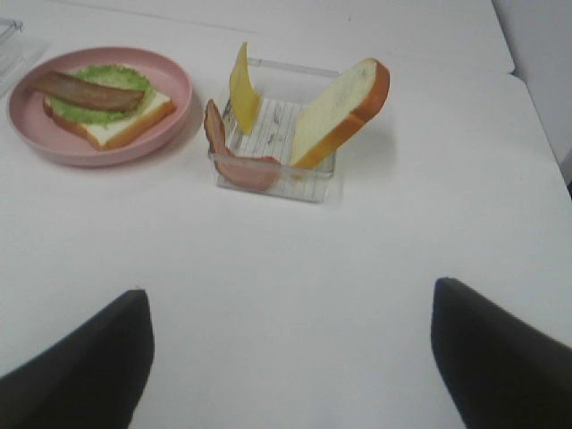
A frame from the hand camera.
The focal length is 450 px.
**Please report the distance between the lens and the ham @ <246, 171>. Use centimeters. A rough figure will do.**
Looking through the camera, the ham @ <246, 171> is about 47 centimeters away.

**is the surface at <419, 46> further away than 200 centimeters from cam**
no

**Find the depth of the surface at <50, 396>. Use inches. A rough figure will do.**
In camera coordinates, the surface at <50, 396> has a depth of 3 inches.

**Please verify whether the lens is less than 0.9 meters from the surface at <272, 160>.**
yes

